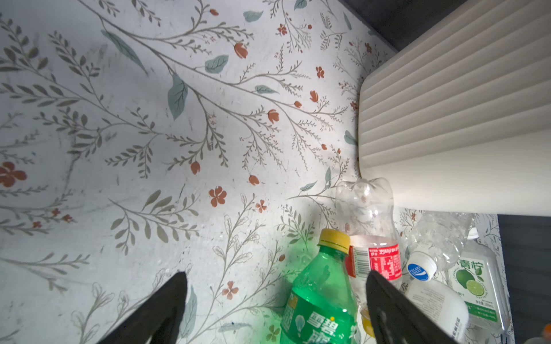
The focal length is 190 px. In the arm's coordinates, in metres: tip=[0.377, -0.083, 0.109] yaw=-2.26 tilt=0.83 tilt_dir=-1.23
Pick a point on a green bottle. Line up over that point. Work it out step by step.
Green bottle: pixel (320, 312)
Where the gripper would land: (222, 253)
Error right in the picture: about 0.067 m
Error up in the picture: about -0.041 m
Picture right, in the arm's axes = (cos(yaw), sin(yaw)) = (cos(-2.26), sin(-2.26)) = (-0.636, -0.772)
Picture up, in the arm's axes = (-sin(yaw), cos(yaw)) = (0.772, -0.636)
Move = error right * picture right + error up * picture up = 0.067 * (-0.636, -0.772) + (-0.041) * (0.772, -0.636) = (-0.074, -0.026) m
Target = tip + move = (0.377, -0.083) + (-0.074, -0.026) = (0.303, -0.109) m
Length of the move = sqrt((-0.074)^2 + (-0.026)^2) = 0.078 m
Lined up before moving (within 0.02 m)? 0.078 >= 0.02, so no
